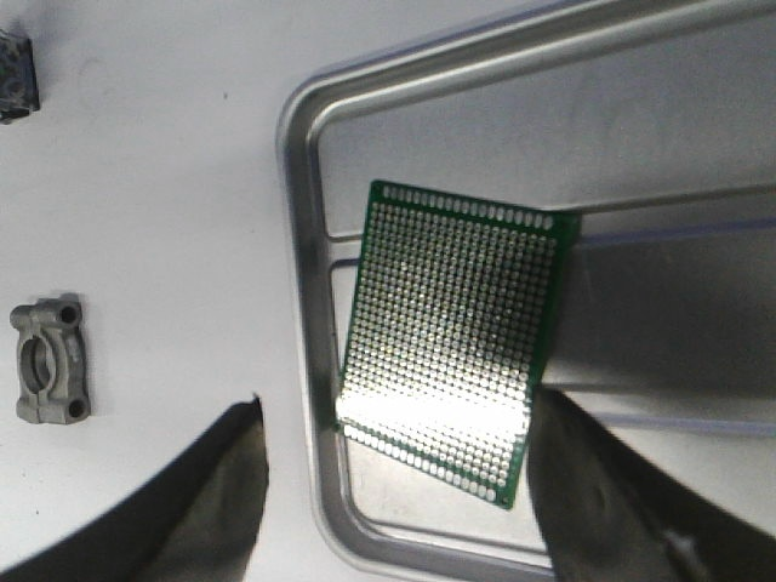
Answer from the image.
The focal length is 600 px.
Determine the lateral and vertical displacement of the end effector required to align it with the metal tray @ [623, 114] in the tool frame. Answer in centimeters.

right: 5.2 centimeters; up: 5.7 centimeters

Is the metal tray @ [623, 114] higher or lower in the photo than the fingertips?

higher

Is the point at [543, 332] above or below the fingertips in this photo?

above

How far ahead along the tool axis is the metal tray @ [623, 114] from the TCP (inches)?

approx. 1.8 inches

